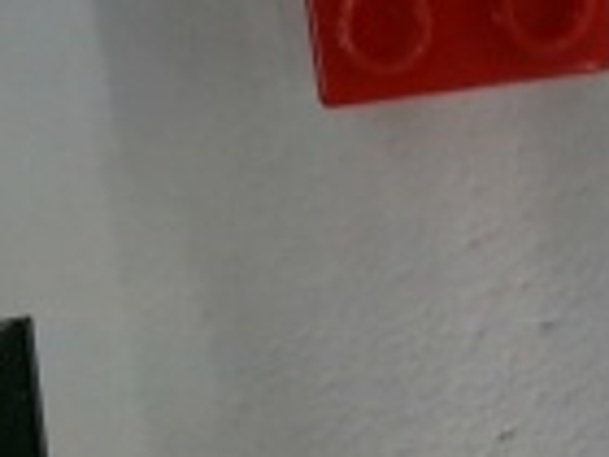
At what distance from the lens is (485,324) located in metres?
0.152

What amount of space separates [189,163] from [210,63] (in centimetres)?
1.5

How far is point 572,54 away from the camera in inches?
4.81

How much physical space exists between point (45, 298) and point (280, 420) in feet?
0.142

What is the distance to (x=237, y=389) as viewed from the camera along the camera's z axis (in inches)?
6.13

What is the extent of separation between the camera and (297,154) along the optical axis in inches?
5.81

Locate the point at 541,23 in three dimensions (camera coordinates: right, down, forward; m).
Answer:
(0.030, -0.025, 0.122)

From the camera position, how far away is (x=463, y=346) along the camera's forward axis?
15.3 centimetres

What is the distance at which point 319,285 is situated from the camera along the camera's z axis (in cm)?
15.1

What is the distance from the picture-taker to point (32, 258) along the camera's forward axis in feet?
0.499

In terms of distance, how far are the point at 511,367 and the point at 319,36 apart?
64 millimetres

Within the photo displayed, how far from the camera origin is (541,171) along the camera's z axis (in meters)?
0.147

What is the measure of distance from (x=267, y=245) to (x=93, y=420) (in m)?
0.042

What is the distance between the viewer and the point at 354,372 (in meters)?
0.154

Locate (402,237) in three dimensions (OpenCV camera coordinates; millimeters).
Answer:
(15, 2, 149)

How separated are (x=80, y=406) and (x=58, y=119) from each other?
0.155ft

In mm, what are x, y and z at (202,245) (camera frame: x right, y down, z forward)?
(-16, 3, 151)
